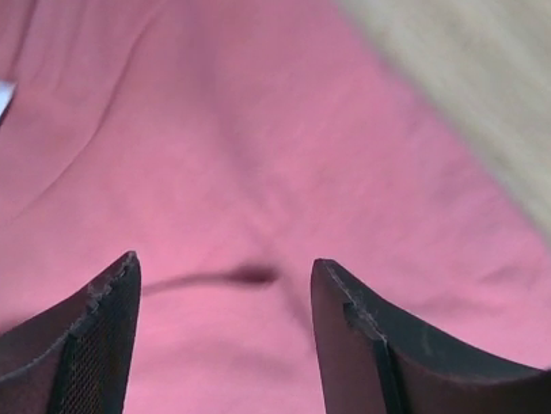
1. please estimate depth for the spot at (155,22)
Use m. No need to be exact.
Estimated at 0.20m.
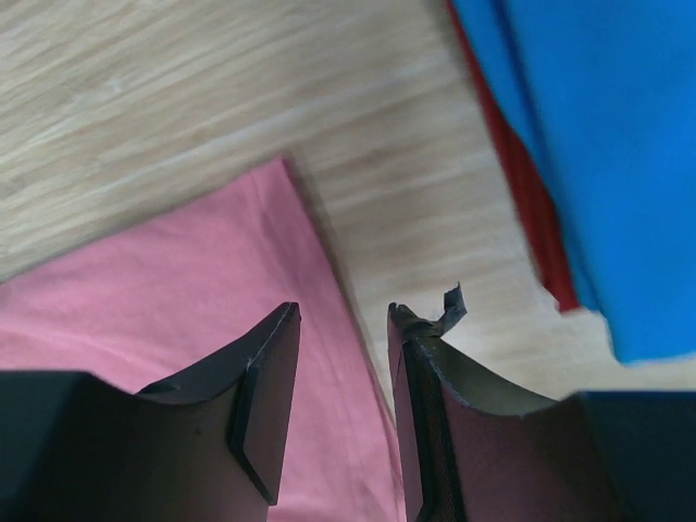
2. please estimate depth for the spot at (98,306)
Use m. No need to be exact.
Estimated at 0.19m.
